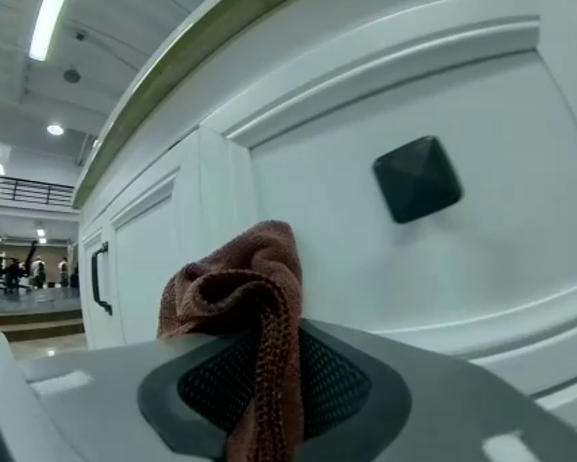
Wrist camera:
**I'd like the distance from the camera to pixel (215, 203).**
14.8 centimetres

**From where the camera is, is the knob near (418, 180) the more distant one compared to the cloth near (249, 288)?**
No

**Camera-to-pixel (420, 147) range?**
7.2 centimetres

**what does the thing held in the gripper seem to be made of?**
it looks like a soft, fuzzy fabric, kind of like terry cloth.

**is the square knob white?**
no, it's black

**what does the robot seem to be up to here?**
maybe wiping down the cabinet with a cloth

